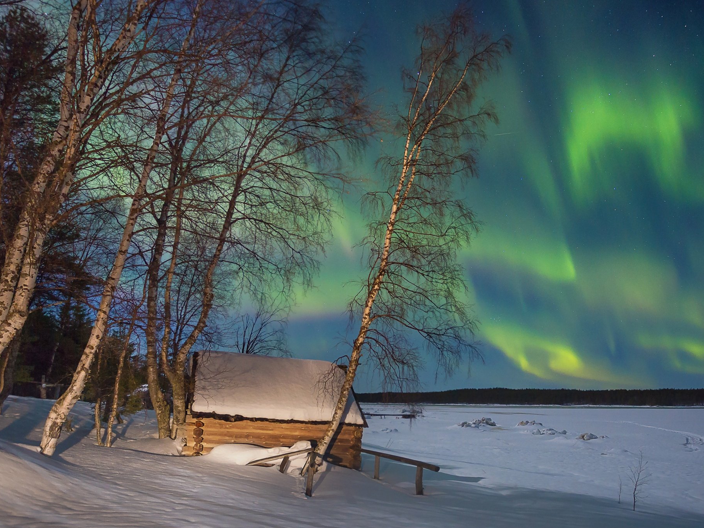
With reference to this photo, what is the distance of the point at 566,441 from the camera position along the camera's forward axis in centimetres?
3581

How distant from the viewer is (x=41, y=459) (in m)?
9.06

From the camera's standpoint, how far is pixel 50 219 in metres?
9.12

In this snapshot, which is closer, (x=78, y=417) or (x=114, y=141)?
(x=114, y=141)

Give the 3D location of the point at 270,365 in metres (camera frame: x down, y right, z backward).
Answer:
(3.29, -2.61, -18.78)

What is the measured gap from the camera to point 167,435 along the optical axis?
1998cm

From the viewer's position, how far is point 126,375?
2816 cm

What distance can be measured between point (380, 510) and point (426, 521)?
105 cm

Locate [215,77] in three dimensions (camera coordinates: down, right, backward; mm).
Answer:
(-3049, -2213, -9459)

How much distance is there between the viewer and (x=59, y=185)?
9243 millimetres

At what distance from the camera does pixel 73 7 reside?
30.6 ft

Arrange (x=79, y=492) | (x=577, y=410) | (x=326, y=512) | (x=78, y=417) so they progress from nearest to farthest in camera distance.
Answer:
1. (x=79, y=492)
2. (x=326, y=512)
3. (x=78, y=417)
4. (x=577, y=410)

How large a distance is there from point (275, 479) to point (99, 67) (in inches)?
355

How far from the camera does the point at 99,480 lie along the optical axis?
9.24 metres

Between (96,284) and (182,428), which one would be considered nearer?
(96,284)

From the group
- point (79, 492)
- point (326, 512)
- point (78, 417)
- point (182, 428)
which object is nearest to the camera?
point (79, 492)

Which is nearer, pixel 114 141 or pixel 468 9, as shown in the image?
pixel 114 141

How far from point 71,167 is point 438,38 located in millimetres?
8482

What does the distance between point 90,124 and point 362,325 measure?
6300mm

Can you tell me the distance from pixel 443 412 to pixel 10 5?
68.1 m

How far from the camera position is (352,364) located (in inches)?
484

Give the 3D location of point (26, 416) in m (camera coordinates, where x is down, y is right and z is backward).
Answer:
(6.01, -12.77, -23.57)

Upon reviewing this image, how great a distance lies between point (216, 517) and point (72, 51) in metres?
7.49
